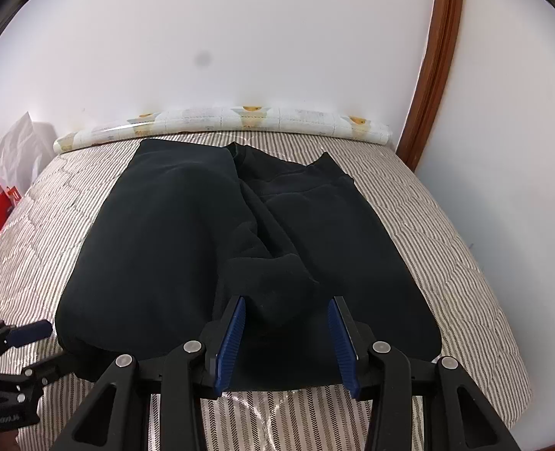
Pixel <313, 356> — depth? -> The camera is 13.4 centimetres from pixel <313, 356>.
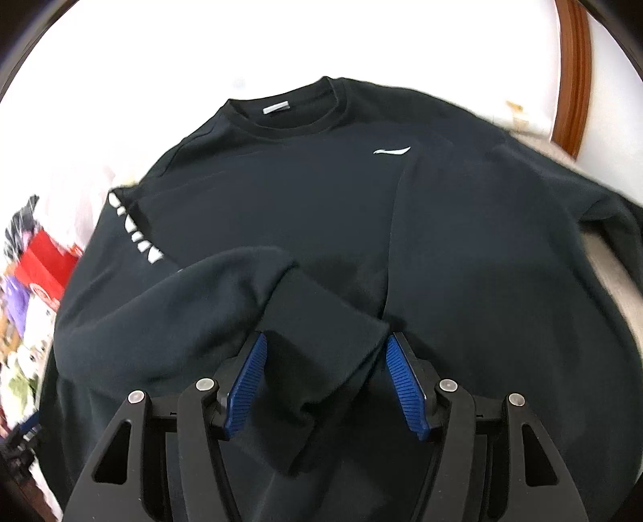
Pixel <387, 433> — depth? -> The camera is 9.3 centimetres from pixel <387, 433>.
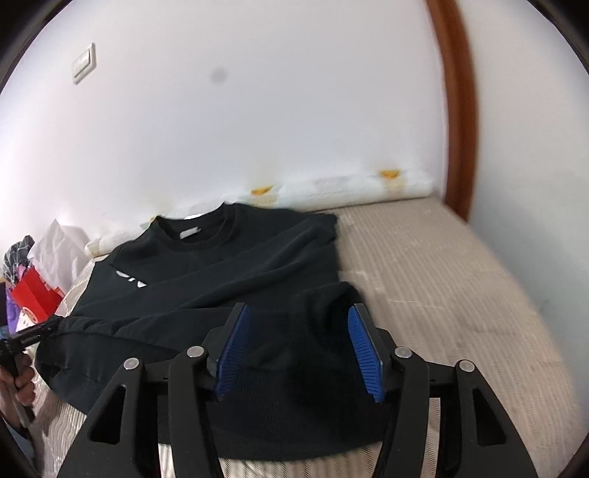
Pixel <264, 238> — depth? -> The camera is 34.3 centimetres from pixel <264, 238>.
